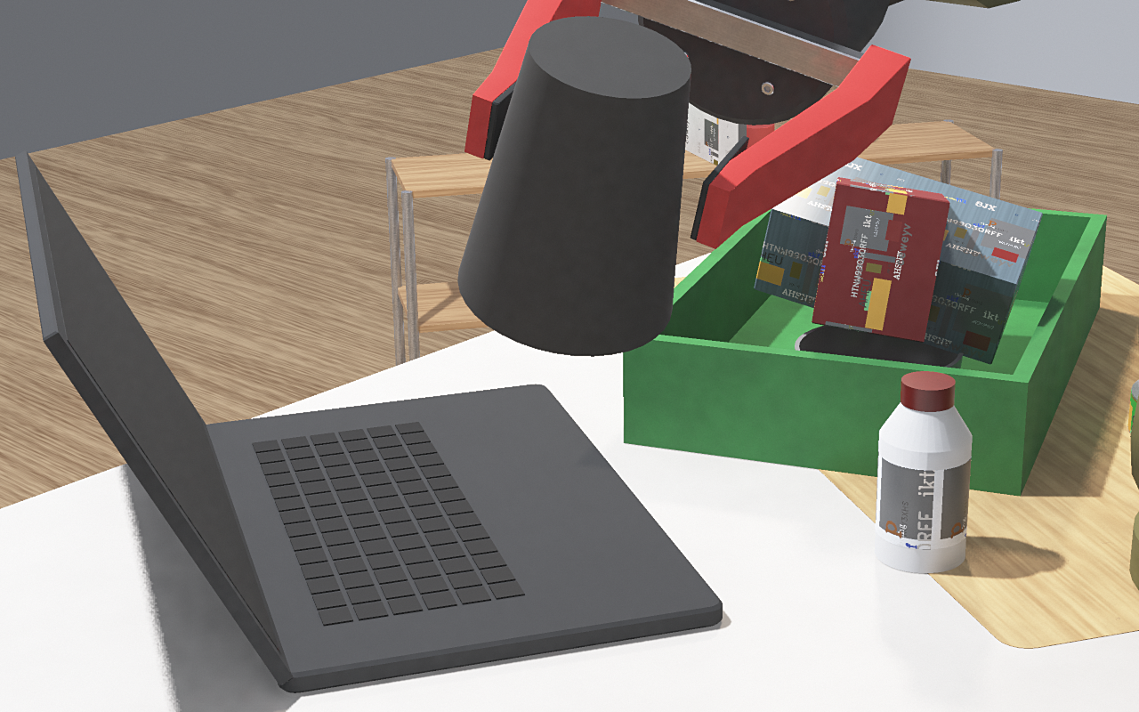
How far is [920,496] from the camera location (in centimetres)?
110.5

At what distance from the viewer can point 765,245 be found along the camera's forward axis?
1327 millimetres

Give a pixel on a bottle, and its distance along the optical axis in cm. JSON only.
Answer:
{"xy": [923, 478], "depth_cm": 110.1}

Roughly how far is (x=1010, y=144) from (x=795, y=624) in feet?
16.057

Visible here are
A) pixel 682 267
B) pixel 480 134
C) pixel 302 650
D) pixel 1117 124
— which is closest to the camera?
pixel 480 134

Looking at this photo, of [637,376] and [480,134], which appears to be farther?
[637,376]

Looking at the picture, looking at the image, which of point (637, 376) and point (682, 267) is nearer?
point (637, 376)

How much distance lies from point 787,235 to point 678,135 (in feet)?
2.430

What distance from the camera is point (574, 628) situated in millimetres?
1043

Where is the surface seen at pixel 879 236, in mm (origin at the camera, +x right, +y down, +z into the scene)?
(199, -77, 1269)

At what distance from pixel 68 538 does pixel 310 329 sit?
316.9 cm

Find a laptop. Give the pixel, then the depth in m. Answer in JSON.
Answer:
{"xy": [369, 504], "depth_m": 1.193}

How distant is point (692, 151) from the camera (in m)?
2.412

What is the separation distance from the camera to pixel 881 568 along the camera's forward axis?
1.129 m

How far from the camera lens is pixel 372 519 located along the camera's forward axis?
3.846 ft

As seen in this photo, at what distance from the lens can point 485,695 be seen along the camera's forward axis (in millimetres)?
1002

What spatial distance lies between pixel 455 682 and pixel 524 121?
49.7cm

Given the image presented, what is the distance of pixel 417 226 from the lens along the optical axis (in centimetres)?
507.3

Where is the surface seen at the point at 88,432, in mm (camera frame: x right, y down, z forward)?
(-926, 147, 3803)
